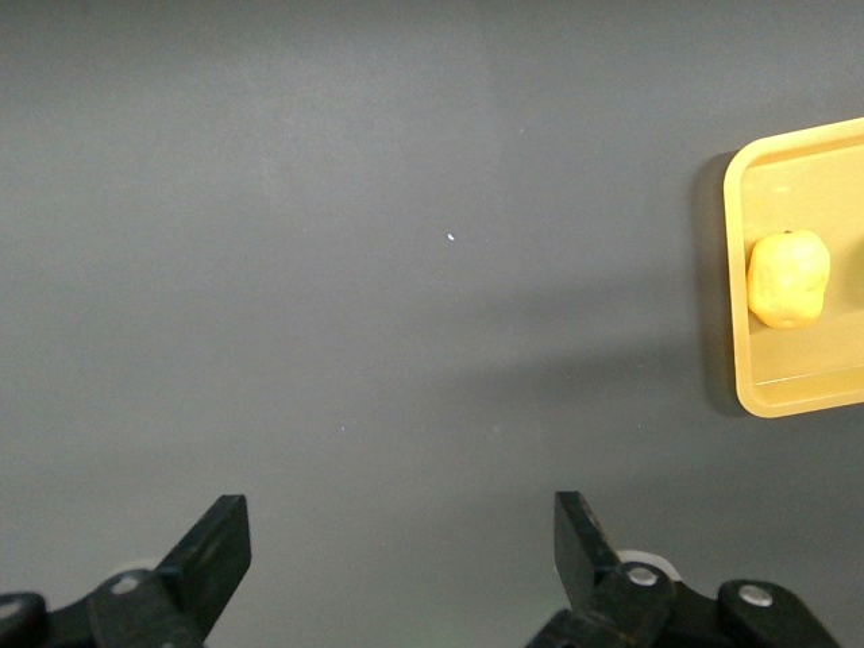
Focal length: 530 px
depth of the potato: 45.2 cm
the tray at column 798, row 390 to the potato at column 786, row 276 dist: 13.5 cm
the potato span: 8.8 cm
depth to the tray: 51.4 cm
